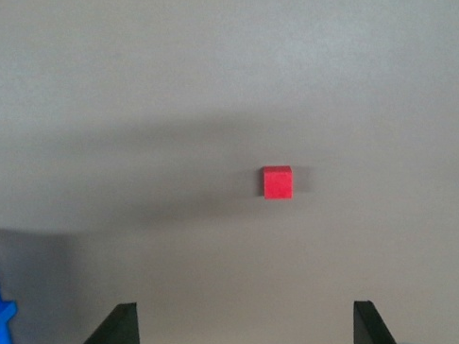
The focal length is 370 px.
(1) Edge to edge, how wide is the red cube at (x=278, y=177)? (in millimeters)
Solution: about 35 mm
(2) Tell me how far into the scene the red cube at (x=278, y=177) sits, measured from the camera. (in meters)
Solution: about 0.45 m
